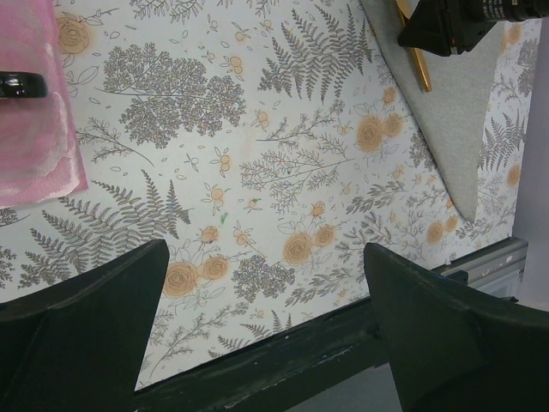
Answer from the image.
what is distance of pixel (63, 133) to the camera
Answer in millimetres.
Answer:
The depth of pixel (63, 133) is 264 millimetres.
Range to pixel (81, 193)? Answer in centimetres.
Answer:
Pixel (81, 193) lies at roughly 29.4 centimetres from the camera.
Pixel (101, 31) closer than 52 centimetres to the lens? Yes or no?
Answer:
Yes.
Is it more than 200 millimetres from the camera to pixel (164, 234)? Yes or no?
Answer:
Yes.
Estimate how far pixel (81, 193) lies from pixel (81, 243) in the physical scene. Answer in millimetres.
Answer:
The vector from pixel (81, 243) to pixel (81, 193) has a length of 46 millimetres.
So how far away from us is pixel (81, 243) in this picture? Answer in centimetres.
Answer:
From the viewpoint of this photo, pixel (81, 243) is 30.3 centimetres away.
